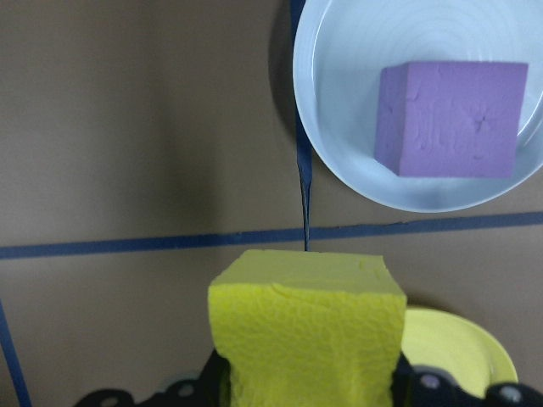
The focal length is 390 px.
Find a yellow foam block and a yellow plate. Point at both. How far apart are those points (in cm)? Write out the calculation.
Yellow foam block: pixel (308, 324), depth ≈ 12.8 cm
Yellow plate: pixel (439, 339), depth ≈ 30.3 cm
Gap in the image plane ≈ 13.4 cm
Depth gap = 30.3 - 12.8 = 17.5 cm
Distance = √(gap in the image plane² + depth gap²) = √(13.4² + 17.5²) = 22.0 cm
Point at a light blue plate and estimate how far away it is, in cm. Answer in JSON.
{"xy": [348, 38], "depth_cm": 24.9}
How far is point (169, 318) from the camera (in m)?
0.305
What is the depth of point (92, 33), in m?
0.250
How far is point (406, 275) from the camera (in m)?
0.295
